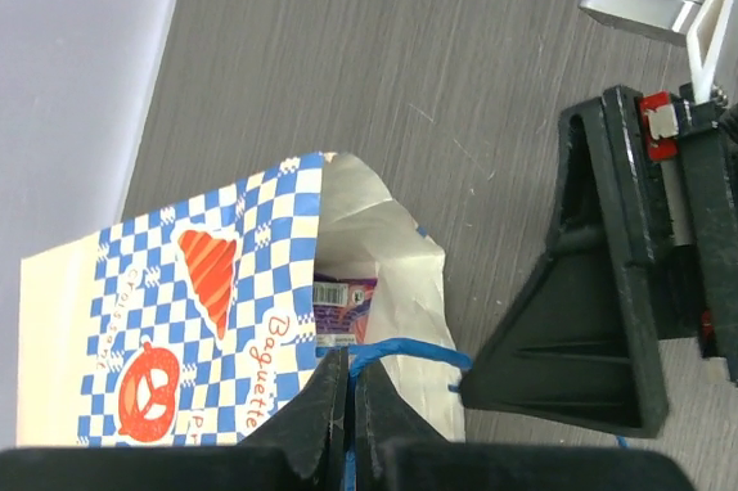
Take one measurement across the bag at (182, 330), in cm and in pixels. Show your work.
Physical size ≈ 31.6 cm
Edge pixels: (18, 393), (428, 238)
Size in pixels = √((428 - 18)² + (393 - 238)²) = 438 px
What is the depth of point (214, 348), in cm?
25.8
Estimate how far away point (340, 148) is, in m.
0.432
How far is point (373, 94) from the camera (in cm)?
42.3
